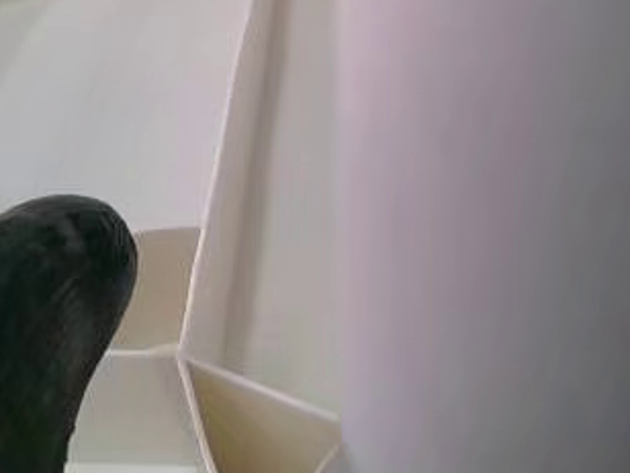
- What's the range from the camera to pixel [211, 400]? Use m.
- 0.134 metres, roughly.
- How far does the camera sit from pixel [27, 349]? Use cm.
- Around 7.3 centimetres.
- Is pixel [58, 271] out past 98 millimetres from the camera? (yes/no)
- No
